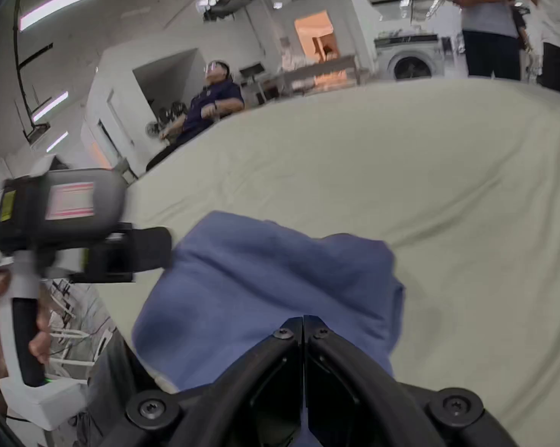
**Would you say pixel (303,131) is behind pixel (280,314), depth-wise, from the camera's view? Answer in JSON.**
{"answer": true}

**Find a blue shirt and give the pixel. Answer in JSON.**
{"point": [265, 288]}

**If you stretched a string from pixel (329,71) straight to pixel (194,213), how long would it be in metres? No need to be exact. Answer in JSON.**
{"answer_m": 2.06}

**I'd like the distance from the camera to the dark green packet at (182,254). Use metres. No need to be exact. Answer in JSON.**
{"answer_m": null}

